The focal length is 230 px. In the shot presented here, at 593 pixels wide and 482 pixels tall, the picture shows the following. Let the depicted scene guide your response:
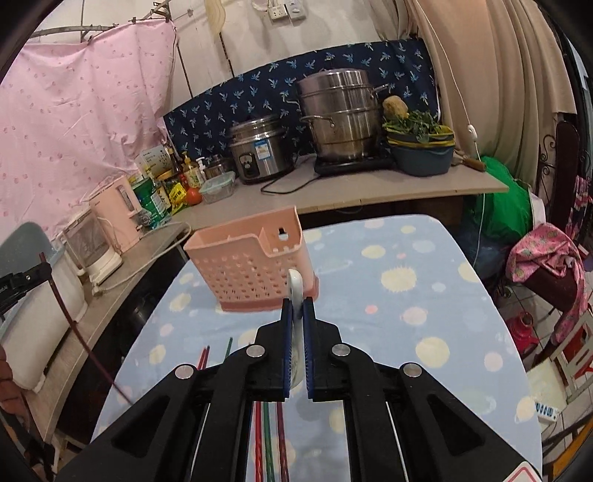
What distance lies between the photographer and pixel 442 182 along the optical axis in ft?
1.856

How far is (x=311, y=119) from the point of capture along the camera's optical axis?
693 mm

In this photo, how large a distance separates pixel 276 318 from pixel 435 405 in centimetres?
33.2

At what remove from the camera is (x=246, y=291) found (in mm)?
372

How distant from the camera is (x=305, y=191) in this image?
2.352ft

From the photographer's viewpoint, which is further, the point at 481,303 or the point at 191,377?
the point at 481,303

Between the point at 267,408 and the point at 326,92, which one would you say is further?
the point at 326,92

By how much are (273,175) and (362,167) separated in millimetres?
365

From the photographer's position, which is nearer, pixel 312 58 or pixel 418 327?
pixel 418 327

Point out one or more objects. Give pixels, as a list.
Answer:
- white ceramic spoon [295,293]

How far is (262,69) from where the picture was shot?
849 mm

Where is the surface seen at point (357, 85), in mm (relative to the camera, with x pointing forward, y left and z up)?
(581, -191, 525)

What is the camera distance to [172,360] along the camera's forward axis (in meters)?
0.331

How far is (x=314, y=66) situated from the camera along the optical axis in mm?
819

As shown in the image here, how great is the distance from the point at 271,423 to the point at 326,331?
0.225 meters

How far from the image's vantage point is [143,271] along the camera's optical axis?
0.517 metres

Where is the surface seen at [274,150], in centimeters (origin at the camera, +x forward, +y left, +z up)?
(85.5, 9.5, 39.2)

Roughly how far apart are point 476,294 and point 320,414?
0.289 metres
